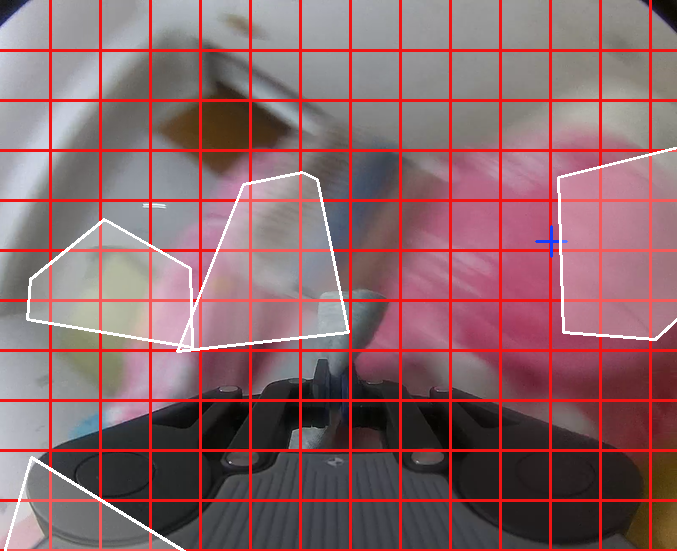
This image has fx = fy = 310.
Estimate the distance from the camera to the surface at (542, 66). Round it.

64 cm.

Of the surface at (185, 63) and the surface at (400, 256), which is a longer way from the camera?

The surface at (185, 63).

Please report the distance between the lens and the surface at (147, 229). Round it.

245 cm.

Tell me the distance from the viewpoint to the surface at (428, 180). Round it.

44 cm.

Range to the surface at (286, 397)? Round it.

9 cm.

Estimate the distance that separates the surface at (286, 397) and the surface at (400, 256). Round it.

31 cm.

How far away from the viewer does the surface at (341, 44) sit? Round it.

115 cm.

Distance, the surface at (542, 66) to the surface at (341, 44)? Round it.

92 cm.

